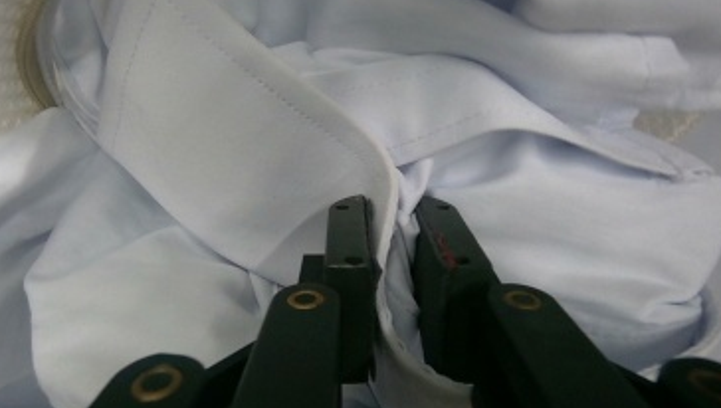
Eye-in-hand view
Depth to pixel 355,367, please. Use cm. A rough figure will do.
Approximately 7 cm
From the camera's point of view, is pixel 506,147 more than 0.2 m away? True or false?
False
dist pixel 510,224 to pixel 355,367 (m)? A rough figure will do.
Approximately 0.06 m
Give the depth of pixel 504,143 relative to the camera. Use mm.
Approximately 114 mm
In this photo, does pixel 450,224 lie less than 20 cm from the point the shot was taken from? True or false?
True
